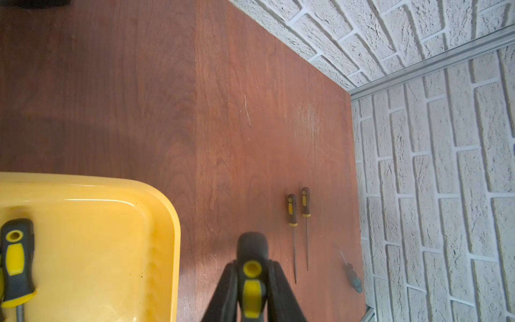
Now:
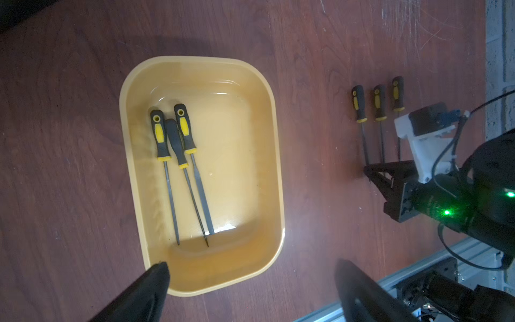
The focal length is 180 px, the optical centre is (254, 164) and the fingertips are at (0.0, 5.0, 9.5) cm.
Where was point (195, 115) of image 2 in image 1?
[57, 230]
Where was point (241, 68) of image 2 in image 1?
[140, 189]
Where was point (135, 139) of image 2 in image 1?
out of view
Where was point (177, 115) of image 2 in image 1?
[6, 241]
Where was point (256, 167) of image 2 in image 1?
[146, 300]
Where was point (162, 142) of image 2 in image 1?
out of view
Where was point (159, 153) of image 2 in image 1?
out of view
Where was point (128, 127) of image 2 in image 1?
out of view
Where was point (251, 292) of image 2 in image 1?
out of view
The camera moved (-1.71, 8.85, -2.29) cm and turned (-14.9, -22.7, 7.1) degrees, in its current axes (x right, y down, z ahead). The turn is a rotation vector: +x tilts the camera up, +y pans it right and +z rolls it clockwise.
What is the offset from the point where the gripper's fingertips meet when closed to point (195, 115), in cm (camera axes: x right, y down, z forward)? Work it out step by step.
Match in image 1: (57, 230)
Lens distortion: small, but non-square pixels can throw off triangulation
Estimated depth ≈ 25.7 cm
Right of the camera ≈ -8.4 cm
Down from the camera ≈ -6.5 cm
Offset = (right, down, depth) − fingertips = (-8.4, -6.5, 25.7) − (0.0, 5.0, 9.5) = (-8.4, -11.5, 16.2) cm
Would the fingertips close on that exact spot? no
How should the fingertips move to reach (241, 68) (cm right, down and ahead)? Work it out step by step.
Match in image 1: (140, 189)
Lens distortion: small, but non-square pixels can throw off triangulation
Estimated depth ≈ 21.3 cm
Right of the camera ≈ -1.5 cm
Down from the camera ≈ -10.6 cm
Offset = (right, down, depth) − fingertips = (-1.5, -10.6, 21.3) − (0.0, 5.0, 9.5) = (-1.5, -15.6, 11.8) cm
Would the fingertips close on that exact spot? no
